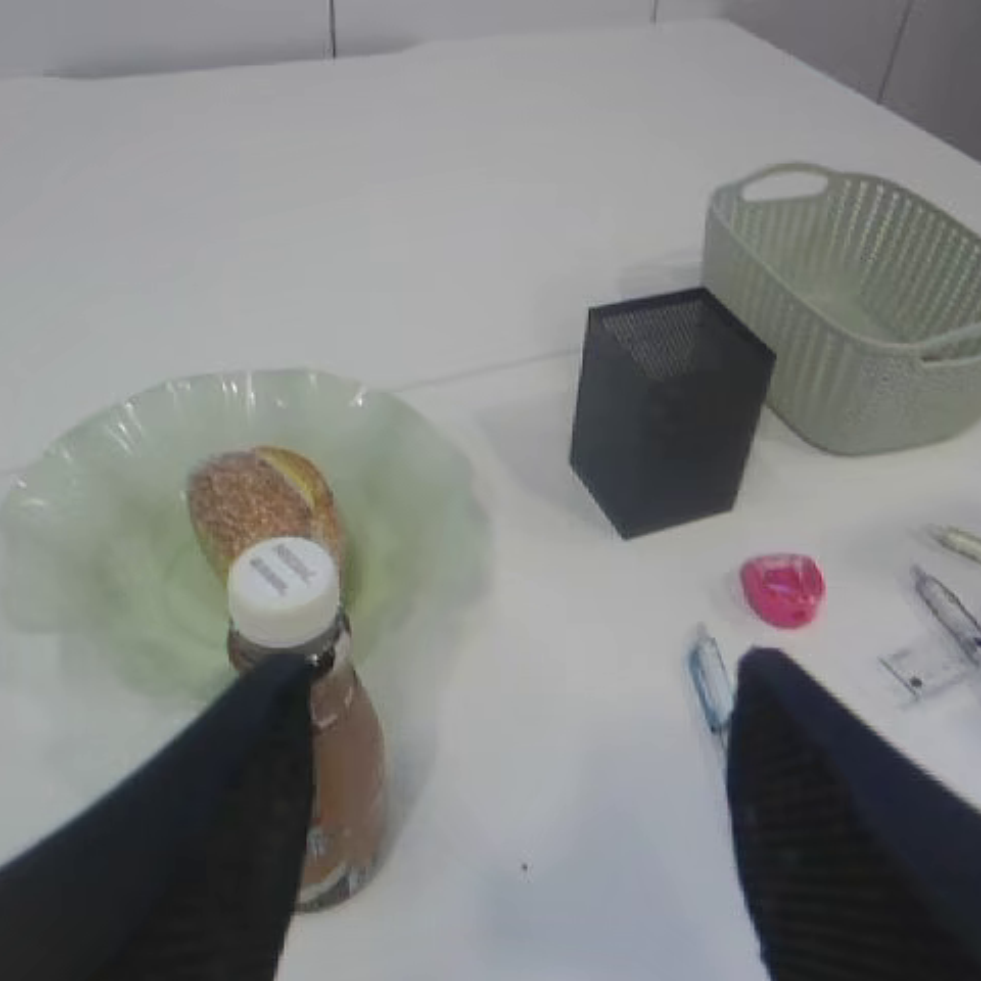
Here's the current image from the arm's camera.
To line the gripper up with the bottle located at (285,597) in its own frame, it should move 7cm left and 7cm down.
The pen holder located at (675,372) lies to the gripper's right.
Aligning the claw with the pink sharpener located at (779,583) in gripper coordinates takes 13cm right and 17cm down.
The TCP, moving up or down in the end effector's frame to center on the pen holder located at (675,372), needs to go 7cm down.
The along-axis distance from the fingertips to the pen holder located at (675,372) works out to 41cm.
